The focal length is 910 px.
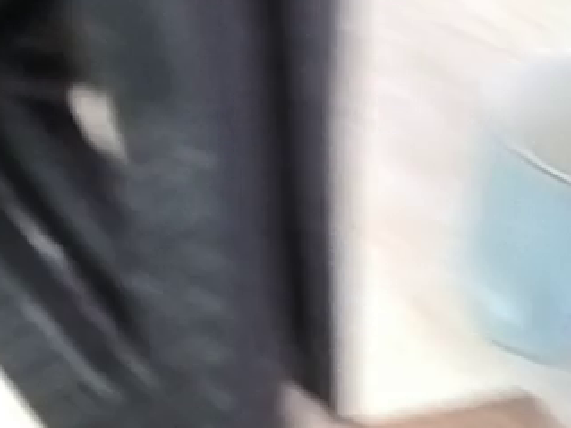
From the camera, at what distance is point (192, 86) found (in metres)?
0.076

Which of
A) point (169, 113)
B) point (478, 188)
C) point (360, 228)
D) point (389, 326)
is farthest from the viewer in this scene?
point (360, 228)

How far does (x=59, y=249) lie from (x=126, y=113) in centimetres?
2.7

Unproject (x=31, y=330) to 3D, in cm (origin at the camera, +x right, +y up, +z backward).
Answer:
(-2.6, -1.2, -9.1)

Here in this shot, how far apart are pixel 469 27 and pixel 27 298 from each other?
0.533 meters

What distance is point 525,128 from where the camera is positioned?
1.236ft

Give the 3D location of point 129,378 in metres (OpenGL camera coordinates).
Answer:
(-0.015, -0.016, -0.088)

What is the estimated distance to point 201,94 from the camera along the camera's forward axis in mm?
76

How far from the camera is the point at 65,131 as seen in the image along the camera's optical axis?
0.388 ft

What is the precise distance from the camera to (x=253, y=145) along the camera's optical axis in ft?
0.265

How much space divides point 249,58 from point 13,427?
0.309m

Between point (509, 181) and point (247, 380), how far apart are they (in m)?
0.263

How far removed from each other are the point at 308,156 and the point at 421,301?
0.335 metres

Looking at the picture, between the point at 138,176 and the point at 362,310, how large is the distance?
33.8 cm

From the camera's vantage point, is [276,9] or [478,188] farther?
[478,188]

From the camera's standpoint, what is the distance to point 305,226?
0.088 meters

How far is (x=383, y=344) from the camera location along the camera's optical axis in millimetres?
398

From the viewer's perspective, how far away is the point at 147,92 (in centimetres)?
7.7

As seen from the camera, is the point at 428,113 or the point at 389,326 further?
the point at 428,113

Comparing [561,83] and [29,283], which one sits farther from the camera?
[561,83]

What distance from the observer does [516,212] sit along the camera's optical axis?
334mm

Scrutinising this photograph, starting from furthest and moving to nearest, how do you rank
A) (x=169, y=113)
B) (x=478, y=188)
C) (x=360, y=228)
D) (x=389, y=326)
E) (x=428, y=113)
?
(x=428, y=113)
(x=360, y=228)
(x=389, y=326)
(x=478, y=188)
(x=169, y=113)

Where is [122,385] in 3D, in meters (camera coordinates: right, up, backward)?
(-0.016, -0.017, -0.088)
